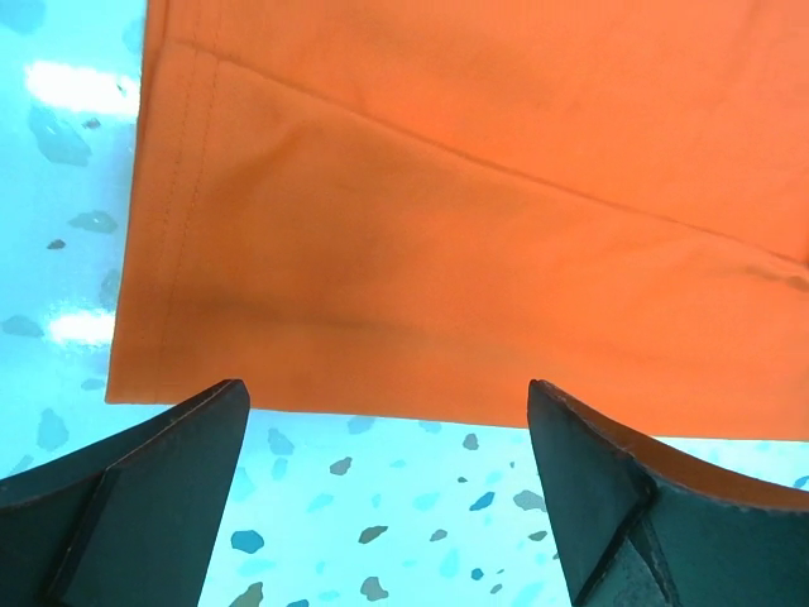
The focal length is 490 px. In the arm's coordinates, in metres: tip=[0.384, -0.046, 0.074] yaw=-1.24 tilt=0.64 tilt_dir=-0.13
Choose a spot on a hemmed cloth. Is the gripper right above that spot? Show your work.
Hemmed cloth: pixel (443, 215)
Where the gripper would land: (342, 325)
Offset right in the picture ≈ 0.044 m
Offset up in the picture ≈ 0.045 m
Picture right, in the arm's axes = (cos(yaw), sin(yaw)) = (cos(-1.24), sin(-1.24)) = (0.325, -0.946)
Picture up, in the arm's axes = (-sin(yaw), cos(yaw)) = (0.946, 0.325)
Move = offset right · picture right + offset up · picture up = 0.044 · (0.325, -0.946) + 0.045 · (0.946, 0.325) = (0.057, -0.027) m
Goal = tip + move = (0.384, -0.046) + (0.057, -0.027) = (0.441, -0.073) m
Length of the move = √(0.057² + (-0.027)²) = 0.063 m
Lined up (within 0.02 m)? 0.063 ≥ 0.02, so no
